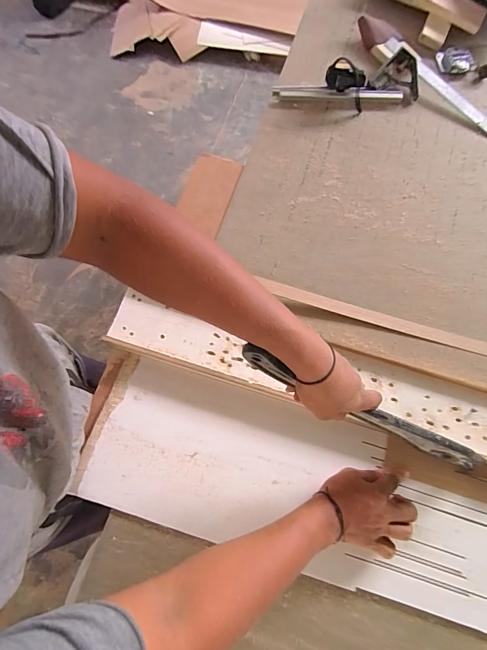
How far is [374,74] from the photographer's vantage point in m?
0.726

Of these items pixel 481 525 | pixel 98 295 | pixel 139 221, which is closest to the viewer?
pixel 139 221

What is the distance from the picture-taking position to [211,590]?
0.304 metres

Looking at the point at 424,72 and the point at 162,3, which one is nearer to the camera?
the point at 424,72

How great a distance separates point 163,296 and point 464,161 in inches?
27.54

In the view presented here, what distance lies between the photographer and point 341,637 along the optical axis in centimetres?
43.5

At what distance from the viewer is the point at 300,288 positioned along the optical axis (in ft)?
1.953

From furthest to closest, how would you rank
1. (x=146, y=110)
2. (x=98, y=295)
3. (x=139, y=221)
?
(x=146, y=110) > (x=98, y=295) > (x=139, y=221)

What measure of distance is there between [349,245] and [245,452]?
0.395 metres

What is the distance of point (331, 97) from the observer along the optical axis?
28.52 inches

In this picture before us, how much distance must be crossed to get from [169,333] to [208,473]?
217 millimetres

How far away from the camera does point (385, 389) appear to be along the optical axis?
0.523m

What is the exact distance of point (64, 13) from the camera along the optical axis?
2074 mm

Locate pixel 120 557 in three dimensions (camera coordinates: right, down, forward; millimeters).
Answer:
(-167, 320, 466)

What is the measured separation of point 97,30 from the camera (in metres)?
2.016

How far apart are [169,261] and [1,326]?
0.143 meters

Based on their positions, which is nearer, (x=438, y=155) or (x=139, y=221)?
(x=139, y=221)

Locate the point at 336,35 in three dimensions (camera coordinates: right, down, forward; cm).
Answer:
(20.9, -63.7, 80.1)

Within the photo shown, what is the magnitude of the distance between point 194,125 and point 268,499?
177.2cm

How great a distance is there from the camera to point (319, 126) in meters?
0.709

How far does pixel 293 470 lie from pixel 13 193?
45.5 cm

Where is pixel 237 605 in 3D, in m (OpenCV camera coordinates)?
(-0.005, 0.252, 0.298)

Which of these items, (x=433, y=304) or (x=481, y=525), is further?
(x=433, y=304)
